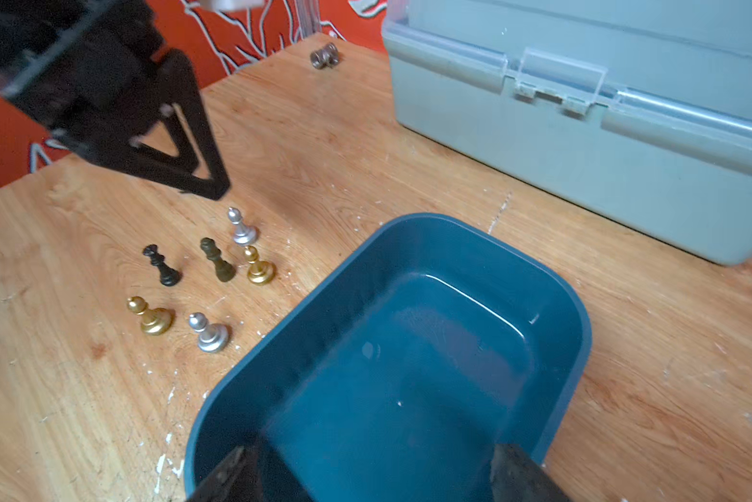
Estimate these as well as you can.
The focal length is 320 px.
1. Report fingertip-to-dark pawn at pixel (x=171, y=276) range. A rough figure will do. Use a full sentence.
The gap from the gripper tips to the dark pawn at pixel (x=171, y=276) is around 0.31 m.
2. Estimate the distance from the camera to the silver pawn at pixel (x=212, y=332). A rough figure will do. Use a full sentence.
The camera is separated from the silver pawn at pixel (x=212, y=332) by 0.28 m.
3. Euclidean distance, fingertips → the teal storage box at pixel (x=668, y=110)? A rough figure will do. Use a full sentence.
The teal storage box at pixel (x=668, y=110) lies roughly 0.32 m from the fingertips.
4. To grab the silver pawn at pixel (x=212, y=332), do I steer left or right? Use a full sentence.
Aligning the TCP with the silver pawn at pixel (x=212, y=332) requires a shift to the left.
